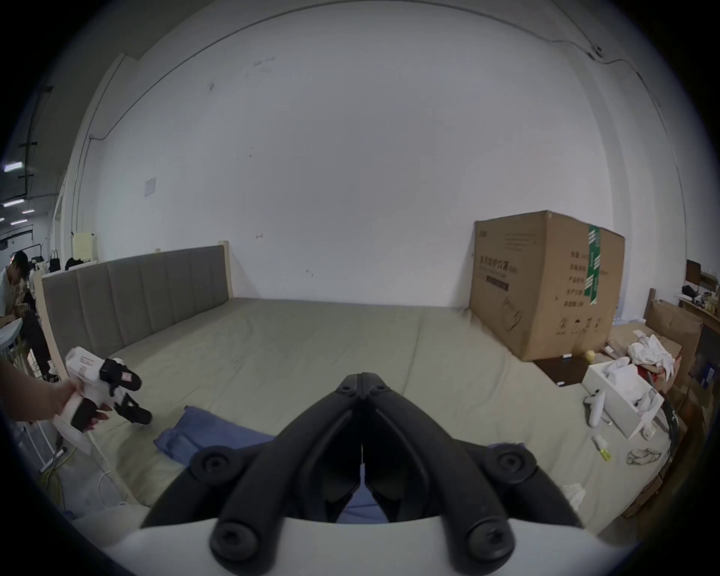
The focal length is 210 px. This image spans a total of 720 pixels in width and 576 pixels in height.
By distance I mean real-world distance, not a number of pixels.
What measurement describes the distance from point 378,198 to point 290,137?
0.667 m

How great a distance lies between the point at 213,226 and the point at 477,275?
1683 millimetres

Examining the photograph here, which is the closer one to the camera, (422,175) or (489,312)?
(489,312)

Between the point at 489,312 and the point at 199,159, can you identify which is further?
the point at 199,159

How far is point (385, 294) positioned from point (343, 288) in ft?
0.777

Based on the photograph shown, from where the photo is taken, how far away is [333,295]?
120.9 centimetres

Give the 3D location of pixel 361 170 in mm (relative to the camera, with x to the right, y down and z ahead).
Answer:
(9, -636, 1033)

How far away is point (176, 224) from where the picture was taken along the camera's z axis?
123.7 cm

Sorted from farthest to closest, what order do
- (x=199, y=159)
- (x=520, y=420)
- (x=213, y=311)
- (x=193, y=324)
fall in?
1. (x=199, y=159)
2. (x=213, y=311)
3. (x=193, y=324)
4. (x=520, y=420)

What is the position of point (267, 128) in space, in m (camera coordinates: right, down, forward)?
(-0.586, -1.014, 1.018)

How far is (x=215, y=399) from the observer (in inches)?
15.08

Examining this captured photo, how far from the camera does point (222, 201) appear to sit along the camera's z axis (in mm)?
1160

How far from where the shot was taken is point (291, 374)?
522 mm

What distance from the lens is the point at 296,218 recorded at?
113.6cm

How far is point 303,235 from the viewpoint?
1.153 metres

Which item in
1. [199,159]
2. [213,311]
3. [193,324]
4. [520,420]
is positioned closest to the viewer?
[520,420]

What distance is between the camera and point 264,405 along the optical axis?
0.399 meters

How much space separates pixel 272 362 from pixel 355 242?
763 mm

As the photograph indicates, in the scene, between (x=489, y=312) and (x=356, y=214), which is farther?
(x=356, y=214)

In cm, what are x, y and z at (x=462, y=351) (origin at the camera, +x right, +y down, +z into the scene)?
(34.5, 21.4, 64.4)

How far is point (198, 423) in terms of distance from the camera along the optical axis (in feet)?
0.972

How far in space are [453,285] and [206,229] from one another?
1.661 metres

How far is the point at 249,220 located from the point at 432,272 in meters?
1.130
